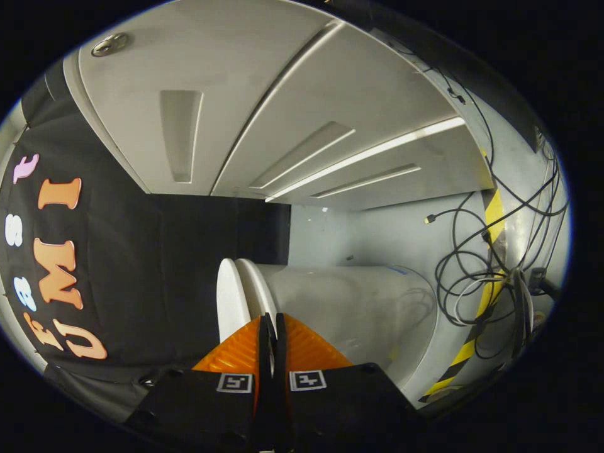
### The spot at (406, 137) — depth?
It's about 128 mm away.

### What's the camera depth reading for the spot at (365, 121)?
Approximately 118 mm.

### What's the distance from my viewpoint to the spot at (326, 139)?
I'd estimate 147 mm.

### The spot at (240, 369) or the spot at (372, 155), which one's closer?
The spot at (240, 369) is nearer the lens.

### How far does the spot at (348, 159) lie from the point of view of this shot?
It's about 179 mm away.

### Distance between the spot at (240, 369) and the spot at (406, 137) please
Around 198 mm.

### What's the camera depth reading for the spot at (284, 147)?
Around 158 mm.

